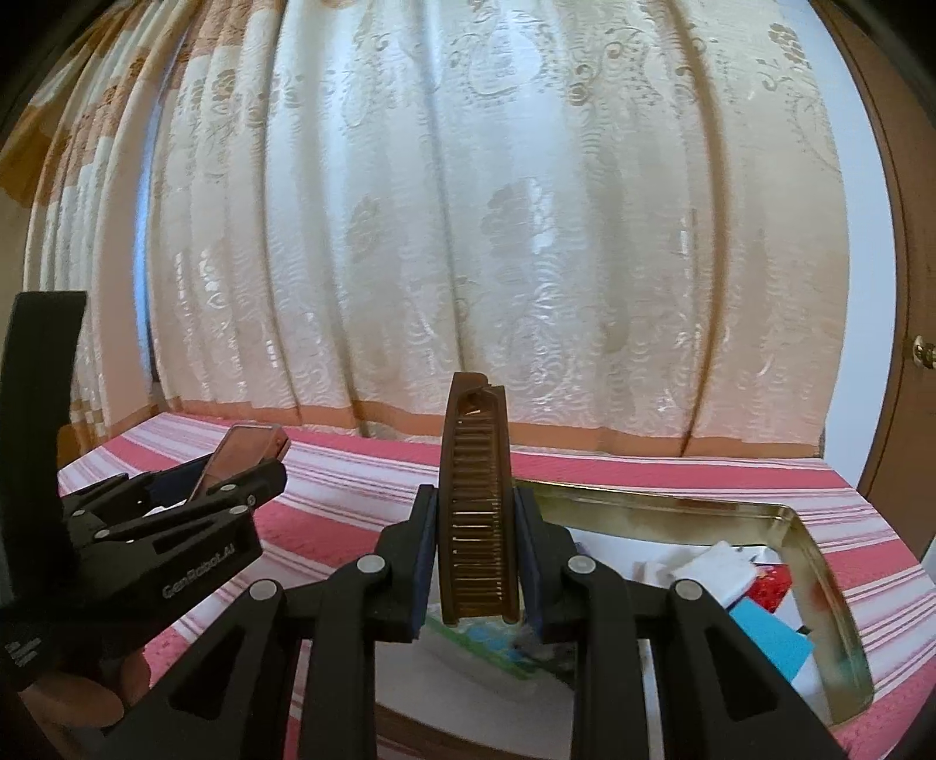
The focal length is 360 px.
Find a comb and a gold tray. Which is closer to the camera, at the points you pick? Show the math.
Comb: at (475, 484), depth ≈ 11.8 cm
Gold tray: at (599, 510), depth ≈ 25.7 cm
Compare the depths: 11.8 < 25.7
Answer: comb
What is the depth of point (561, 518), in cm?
26.9
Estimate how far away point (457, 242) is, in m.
0.369
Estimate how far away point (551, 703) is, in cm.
13.3
